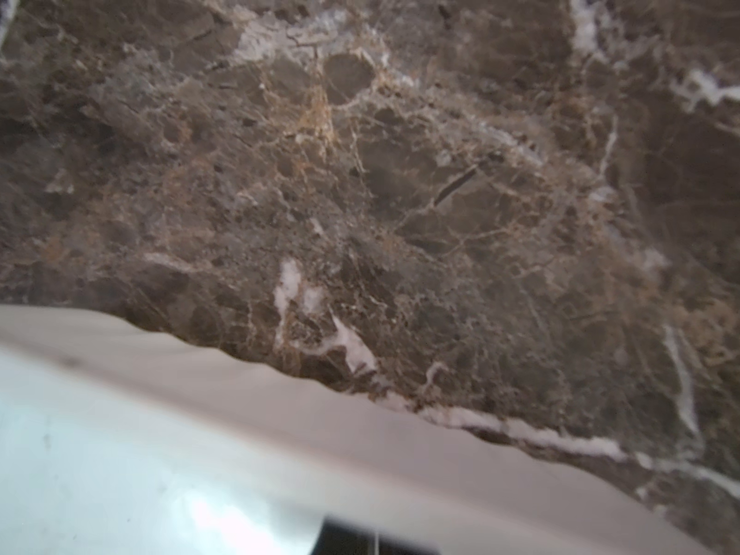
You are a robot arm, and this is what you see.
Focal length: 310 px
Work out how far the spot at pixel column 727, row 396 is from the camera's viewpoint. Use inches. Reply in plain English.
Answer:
The camera is 4.0 in from the spot at pixel column 727, row 396.
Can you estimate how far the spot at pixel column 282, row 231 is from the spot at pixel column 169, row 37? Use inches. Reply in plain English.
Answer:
~2.9 in
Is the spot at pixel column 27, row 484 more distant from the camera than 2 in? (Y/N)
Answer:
Y
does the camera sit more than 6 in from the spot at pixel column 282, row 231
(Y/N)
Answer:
N
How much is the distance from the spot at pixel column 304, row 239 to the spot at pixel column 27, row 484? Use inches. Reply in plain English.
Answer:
About 4.4 in apart.
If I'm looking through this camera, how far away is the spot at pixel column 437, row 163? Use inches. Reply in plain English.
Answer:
It's roughly 4.1 in from the lens.
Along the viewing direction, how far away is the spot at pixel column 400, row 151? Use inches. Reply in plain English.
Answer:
About 4.1 in from the camera.
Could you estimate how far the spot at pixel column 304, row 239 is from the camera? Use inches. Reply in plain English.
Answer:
Approximately 4.1 in.
